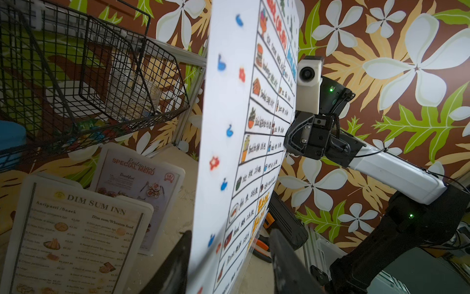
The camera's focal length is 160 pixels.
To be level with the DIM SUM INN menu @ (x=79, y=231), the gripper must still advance 10.5 centimeters.
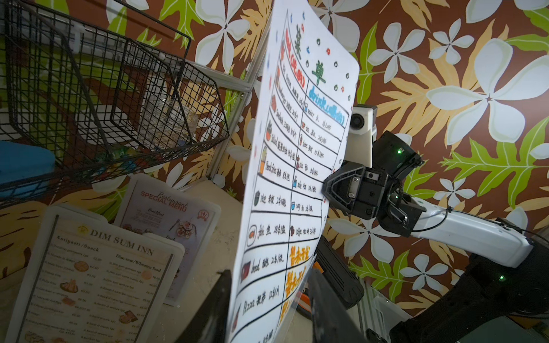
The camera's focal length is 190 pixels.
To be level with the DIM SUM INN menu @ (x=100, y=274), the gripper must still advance 10.8 centimeters.
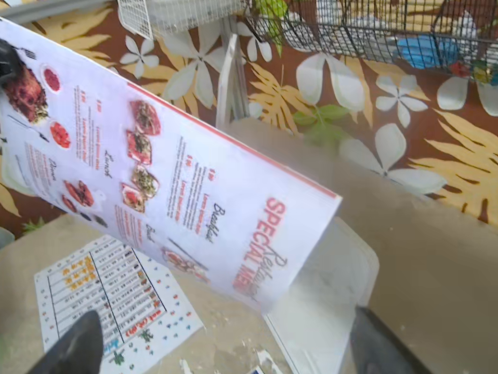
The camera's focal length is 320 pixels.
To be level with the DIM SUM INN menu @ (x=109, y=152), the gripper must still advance 10.2 centimeters.
